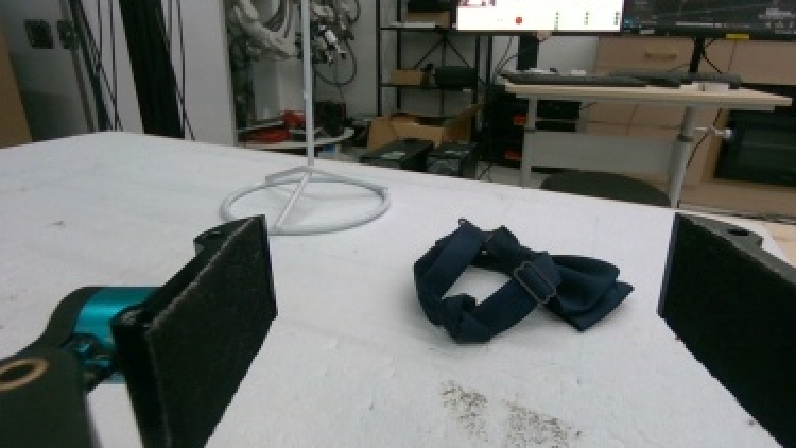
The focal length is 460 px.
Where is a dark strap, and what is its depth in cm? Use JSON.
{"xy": [572, 283], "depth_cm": 24.8}
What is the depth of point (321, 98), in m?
3.619
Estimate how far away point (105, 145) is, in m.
0.585
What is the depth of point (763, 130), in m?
2.089
